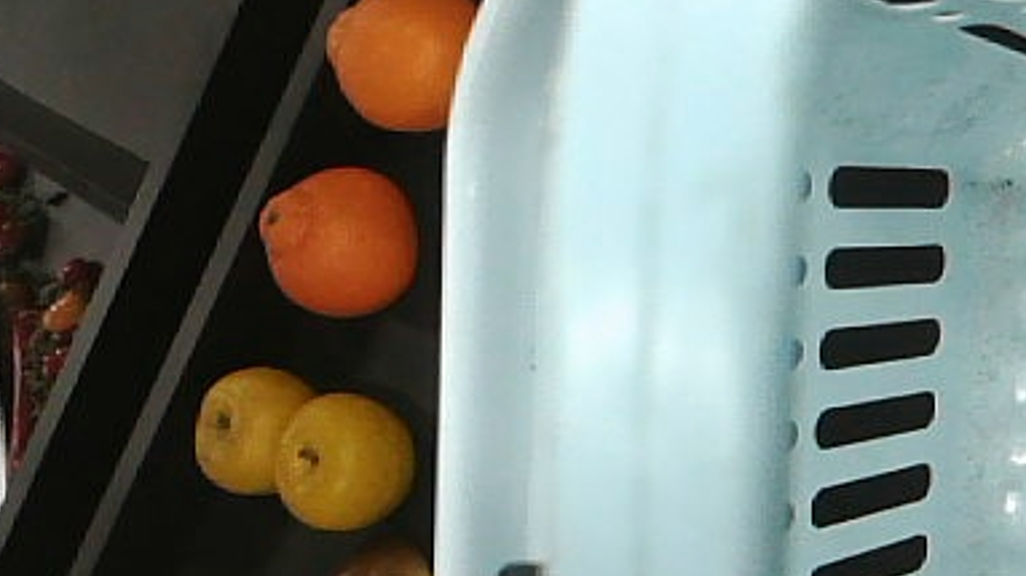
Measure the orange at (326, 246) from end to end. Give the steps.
True span: about 8.9 cm
Edge pixels: (269, 263), (413, 223)
Span in the image = sqrt((413 - 269)^2 + (263 - 223)^2) = 149 px
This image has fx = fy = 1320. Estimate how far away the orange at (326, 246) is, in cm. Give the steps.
Depth = focal length * true span / span in the image = 1320 * 8.9 / 149 = 78.8 cm
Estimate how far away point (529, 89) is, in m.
0.217
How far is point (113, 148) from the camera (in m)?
1.074
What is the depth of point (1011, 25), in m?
0.254
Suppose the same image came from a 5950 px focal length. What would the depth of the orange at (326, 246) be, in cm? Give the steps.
Depth = focal length * true span / span in the image = 5950 * 8.9 / 149 = 355.4 cm
